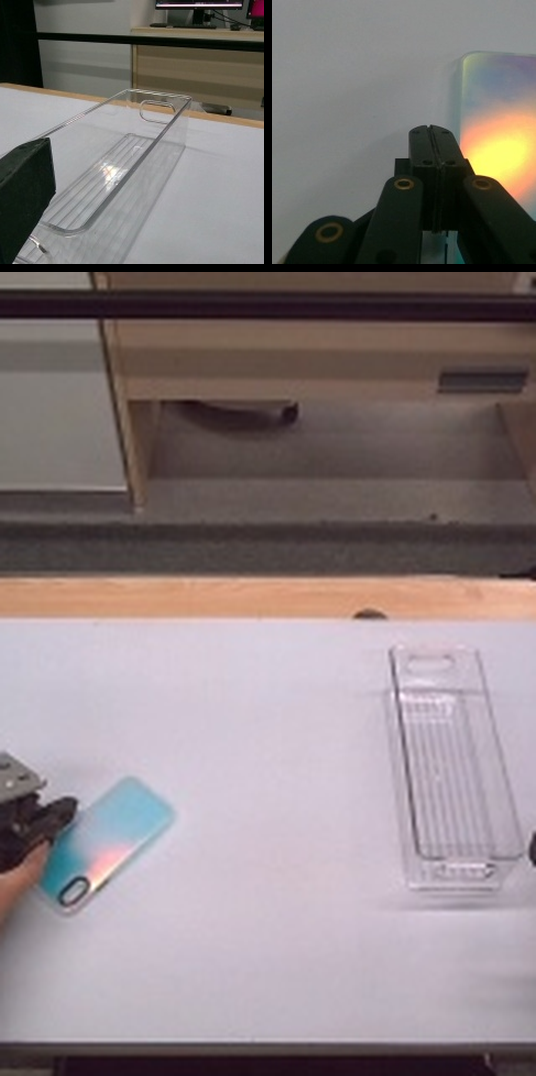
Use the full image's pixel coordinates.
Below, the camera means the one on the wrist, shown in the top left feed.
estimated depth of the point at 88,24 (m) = 1.5
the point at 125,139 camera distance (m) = 0.4
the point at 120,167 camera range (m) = 0.3
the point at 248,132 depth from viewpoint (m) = 0.4
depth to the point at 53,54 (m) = 1.7
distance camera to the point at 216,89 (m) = 1.4
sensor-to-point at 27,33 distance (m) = 1.4
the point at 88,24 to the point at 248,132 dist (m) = 1.4
